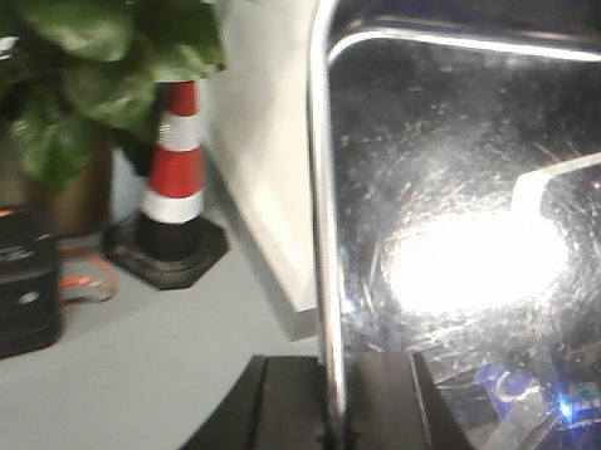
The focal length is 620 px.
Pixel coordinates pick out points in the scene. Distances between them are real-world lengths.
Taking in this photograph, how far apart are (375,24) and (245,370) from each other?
10.8 cm

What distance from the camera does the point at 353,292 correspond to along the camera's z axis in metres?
0.172

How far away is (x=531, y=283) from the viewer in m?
0.194

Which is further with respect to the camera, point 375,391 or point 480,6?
point 480,6

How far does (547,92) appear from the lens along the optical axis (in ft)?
0.630

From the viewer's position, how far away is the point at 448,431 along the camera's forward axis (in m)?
0.094

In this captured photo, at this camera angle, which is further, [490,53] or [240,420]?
[490,53]

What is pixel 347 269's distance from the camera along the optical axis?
0.565 feet

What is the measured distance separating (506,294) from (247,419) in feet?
0.393

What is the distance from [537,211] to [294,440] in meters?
0.125

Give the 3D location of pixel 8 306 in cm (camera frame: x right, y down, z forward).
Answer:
(-50.9, 14.1, 112.0)

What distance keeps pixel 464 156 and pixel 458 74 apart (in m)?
0.025

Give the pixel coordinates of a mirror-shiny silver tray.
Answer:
(506, 255)

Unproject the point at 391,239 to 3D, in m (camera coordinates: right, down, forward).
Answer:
(0.026, 0.004, 0.179)

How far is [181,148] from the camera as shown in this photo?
1.267 meters

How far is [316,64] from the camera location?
140 millimetres

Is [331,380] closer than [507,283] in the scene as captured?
Yes

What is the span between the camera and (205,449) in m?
0.091
